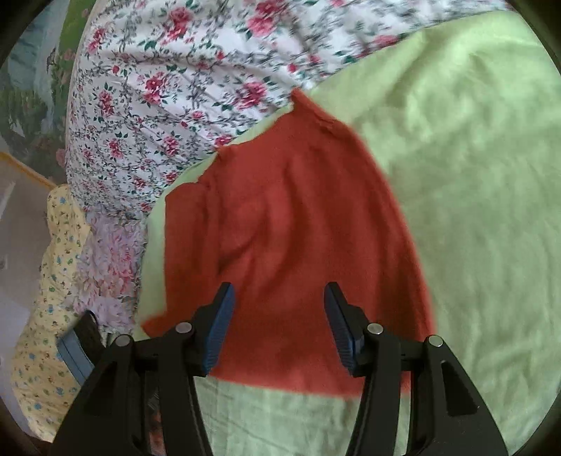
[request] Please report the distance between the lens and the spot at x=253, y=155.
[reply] About 0.257 meters.
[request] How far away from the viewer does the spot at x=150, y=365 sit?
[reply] Close to 0.061 meters.
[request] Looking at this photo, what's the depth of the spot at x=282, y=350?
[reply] Depth: 0.166 meters.
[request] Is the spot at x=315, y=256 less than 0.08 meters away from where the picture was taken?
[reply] No.
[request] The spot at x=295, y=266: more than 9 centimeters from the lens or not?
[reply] Yes.
